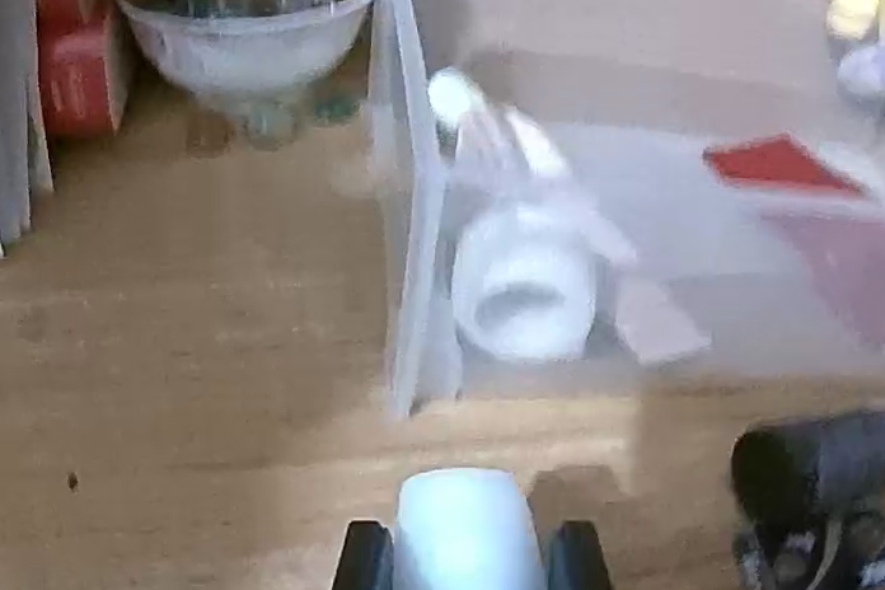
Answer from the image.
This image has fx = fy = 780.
(1) Determine whether the white cylindrical roll @ <521, 289> is narrower than 0.02 m. Return JSON.
Solution: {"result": false}
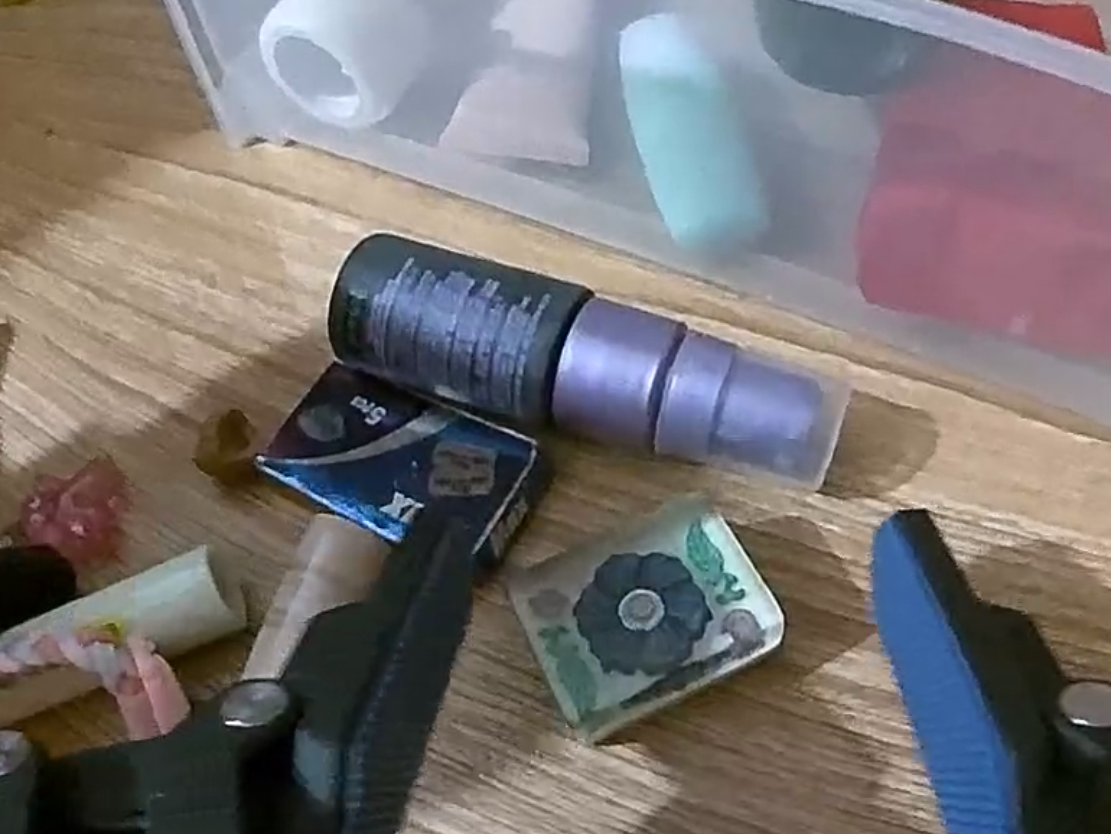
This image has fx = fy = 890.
(2) Determine whether the green square packet @ <637, 619> is narrower than 0.07 m. Return JSON.
Solution: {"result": true}
